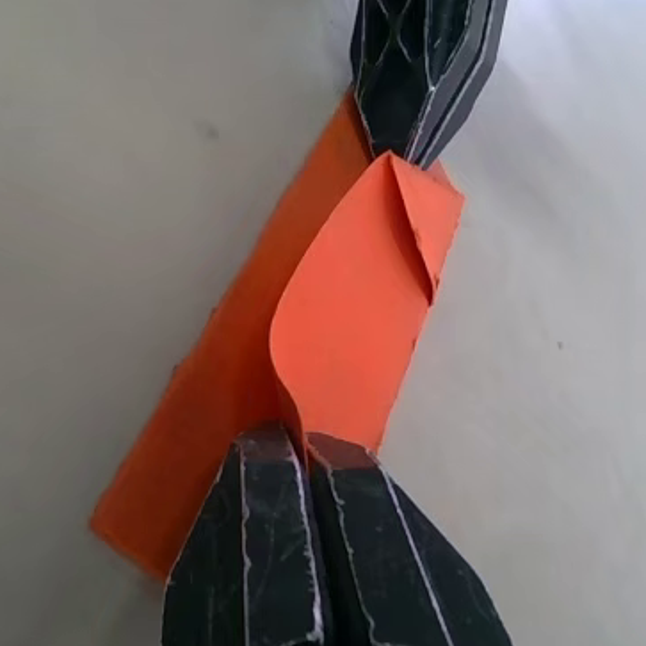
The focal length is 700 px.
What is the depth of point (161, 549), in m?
0.10
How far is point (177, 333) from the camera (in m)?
0.11
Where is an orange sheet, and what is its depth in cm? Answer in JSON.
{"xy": [269, 369], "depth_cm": 11.4}
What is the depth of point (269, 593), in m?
0.06
